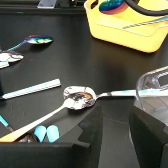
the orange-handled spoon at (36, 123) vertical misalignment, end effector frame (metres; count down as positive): 0.08
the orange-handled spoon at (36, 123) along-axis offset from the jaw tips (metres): 0.10
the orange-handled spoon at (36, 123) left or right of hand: left
